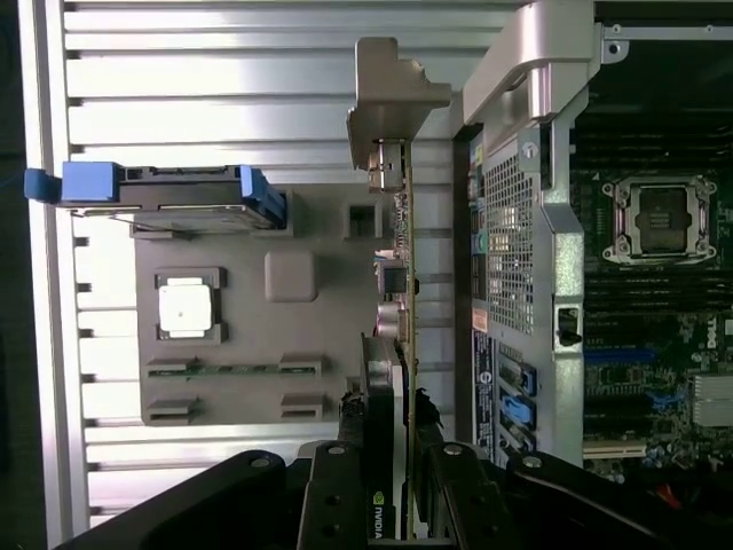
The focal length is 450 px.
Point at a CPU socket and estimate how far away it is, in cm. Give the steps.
Position in the image: (660, 212)
Edge pixels: (614, 221), (709, 221)
Size in pixels = 709 - 614 = 95 px
Real size: about 8.5 cm
Depth = focal length * real size / size in pixels = 450 * 8.5 / 95 = 40.3 cm
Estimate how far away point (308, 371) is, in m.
0.373
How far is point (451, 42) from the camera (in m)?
0.392
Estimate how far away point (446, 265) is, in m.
0.404
